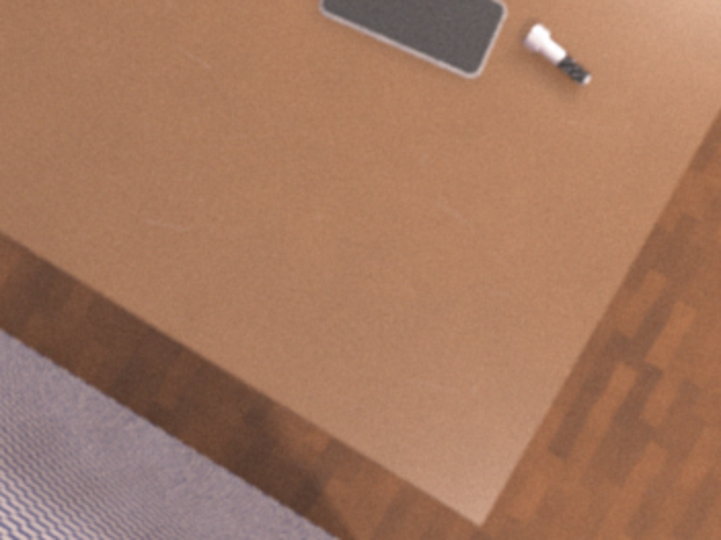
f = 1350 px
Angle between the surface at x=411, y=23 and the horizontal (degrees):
0 deg
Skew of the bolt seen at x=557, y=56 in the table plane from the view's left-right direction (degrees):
41 deg
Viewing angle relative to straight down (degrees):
4 deg
